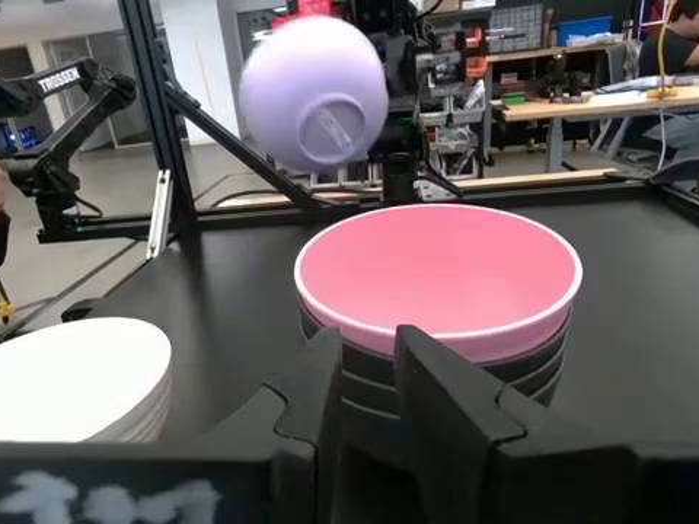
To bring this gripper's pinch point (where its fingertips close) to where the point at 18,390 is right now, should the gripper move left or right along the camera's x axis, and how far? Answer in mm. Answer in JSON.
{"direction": "left", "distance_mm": 223}

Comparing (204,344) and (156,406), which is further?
(204,344)

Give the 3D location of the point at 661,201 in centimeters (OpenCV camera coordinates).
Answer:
(41.8, -8.1, 65.6)

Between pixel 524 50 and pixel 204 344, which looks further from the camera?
pixel 524 50

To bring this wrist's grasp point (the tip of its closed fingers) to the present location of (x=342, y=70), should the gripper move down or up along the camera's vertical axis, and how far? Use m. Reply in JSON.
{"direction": "up", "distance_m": 0.186}

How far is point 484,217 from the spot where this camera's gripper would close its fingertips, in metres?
0.220

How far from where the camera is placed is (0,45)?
12.914ft

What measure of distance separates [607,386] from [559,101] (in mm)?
2532

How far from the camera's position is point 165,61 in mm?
687

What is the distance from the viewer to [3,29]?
3907 millimetres

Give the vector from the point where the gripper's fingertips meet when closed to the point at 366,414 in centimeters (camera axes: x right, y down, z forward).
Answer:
(0.4, 5.4, 11.7)

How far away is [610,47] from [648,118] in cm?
112.0

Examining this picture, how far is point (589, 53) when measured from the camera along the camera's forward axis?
353.2cm

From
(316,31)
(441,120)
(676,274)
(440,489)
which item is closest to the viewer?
(440,489)

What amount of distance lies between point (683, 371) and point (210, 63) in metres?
4.882

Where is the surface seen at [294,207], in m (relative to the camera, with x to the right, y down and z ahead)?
(-0.092, -0.090, 0.778)

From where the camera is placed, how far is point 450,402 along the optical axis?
0.072 metres

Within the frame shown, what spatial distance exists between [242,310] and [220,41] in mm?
4631

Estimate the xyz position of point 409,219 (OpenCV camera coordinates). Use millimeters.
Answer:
(41, -29, 326)

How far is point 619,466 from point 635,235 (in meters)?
0.608

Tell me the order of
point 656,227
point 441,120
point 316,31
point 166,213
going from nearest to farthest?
1. point 316,31
2. point 656,227
3. point 166,213
4. point 441,120

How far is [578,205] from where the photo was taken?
26.90 inches

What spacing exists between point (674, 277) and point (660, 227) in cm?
13.6

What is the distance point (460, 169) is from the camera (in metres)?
2.512

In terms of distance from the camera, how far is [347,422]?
23.9 cm

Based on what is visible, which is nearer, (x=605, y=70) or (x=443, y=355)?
(x=443, y=355)

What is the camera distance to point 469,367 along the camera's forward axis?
82 mm
